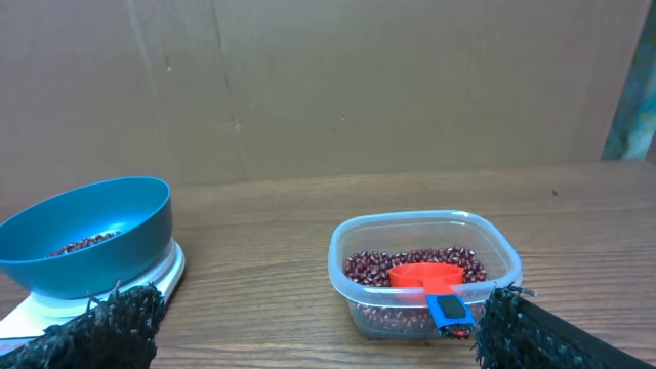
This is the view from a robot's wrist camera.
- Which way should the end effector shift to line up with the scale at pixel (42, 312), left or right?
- Left, I think.
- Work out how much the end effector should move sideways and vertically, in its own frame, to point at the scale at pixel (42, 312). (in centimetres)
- In the end effector's frame, pointing the fingers straight at the scale at pixel (42, 312) calls for a shift of 28.0 cm to the left and 18.0 cm down.
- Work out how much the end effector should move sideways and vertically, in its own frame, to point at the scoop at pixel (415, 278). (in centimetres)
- The alignment correction needed for the scoop at pixel (415, 278) in the tool frame is 7.3 cm to the right and 11.3 cm down.
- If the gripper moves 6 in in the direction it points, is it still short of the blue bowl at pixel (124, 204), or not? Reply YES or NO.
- YES
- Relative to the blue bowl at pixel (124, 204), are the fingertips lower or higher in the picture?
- In the picture, the fingertips appear lower than the blue bowl at pixel (124, 204).
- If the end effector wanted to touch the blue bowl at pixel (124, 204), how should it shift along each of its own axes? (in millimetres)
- Shift 263 mm to the left, 133 mm down and 306 mm forward.
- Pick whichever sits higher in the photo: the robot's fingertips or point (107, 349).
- In the photo, the robot's fingertips appear higher than point (107, 349).
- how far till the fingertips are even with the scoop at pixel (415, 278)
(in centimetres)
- 14.5 cm along the approach axis.
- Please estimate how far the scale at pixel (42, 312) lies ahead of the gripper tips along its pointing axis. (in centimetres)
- Approximately 17.0 cm.
